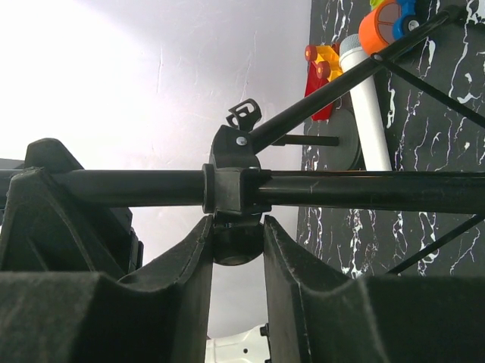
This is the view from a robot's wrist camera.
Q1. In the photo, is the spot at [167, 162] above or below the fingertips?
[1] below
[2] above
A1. [2]

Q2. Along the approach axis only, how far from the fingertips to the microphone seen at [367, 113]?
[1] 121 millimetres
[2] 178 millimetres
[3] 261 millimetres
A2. [3]

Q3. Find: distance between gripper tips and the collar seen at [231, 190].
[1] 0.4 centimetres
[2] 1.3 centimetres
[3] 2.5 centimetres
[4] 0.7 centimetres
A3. [3]

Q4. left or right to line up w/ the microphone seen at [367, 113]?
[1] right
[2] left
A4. [1]

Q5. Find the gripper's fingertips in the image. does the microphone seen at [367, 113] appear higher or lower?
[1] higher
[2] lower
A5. [1]

